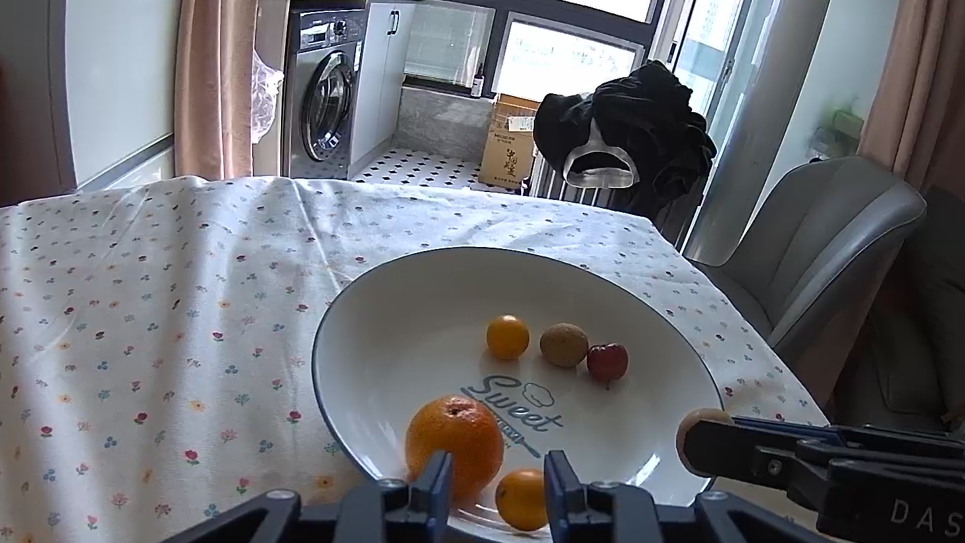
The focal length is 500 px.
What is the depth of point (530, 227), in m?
0.445
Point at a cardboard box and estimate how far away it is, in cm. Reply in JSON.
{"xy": [508, 148], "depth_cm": 230.7}
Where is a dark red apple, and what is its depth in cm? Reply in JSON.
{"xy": [605, 360], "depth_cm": 27.9}
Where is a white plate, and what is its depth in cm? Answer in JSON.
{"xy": [400, 339], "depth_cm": 26.7}
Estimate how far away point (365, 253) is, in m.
0.355
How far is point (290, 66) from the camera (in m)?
1.291
